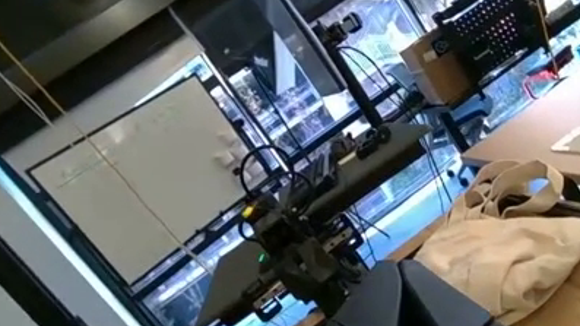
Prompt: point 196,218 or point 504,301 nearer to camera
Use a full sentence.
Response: For point 196,218 versus point 504,301, closer to the camera is point 504,301.

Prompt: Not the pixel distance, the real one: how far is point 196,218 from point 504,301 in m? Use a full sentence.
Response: The direct distance between point 196,218 and point 504,301 works out to 2.81 m.

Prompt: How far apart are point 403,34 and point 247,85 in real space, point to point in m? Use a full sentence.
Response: The vector from point 403,34 to point 247,85 has a length of 1.20 m.

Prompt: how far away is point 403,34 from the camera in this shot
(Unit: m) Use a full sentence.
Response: The range from the camera to point 403,34 is 3.51 m.

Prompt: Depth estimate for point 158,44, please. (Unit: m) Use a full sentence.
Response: Seen from the camera, point 158,44 lies at a depth of 3.41 m.

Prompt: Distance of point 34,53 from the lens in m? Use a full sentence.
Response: Looking through the camera, point 34,53 is about 3.31 m away.

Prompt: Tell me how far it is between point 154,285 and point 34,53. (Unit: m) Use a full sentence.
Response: Point 34,53 lies at a distance from point 154,285 of about 1.67 m.

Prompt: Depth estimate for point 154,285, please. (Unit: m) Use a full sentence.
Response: As far as I can tell, point 154,285 is 3.25 m from the camera.

